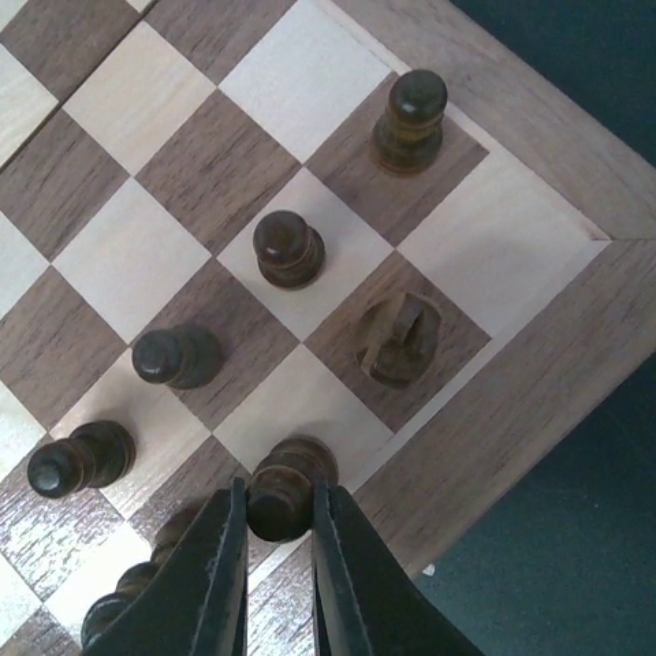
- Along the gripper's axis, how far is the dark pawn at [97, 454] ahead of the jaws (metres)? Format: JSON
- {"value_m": 0.021}
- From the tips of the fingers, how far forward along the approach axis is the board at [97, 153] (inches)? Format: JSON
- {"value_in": 2.8}
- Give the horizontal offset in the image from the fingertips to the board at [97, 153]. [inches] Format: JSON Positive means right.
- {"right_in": -1.8}
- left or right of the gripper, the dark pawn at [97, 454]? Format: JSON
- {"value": "left"}
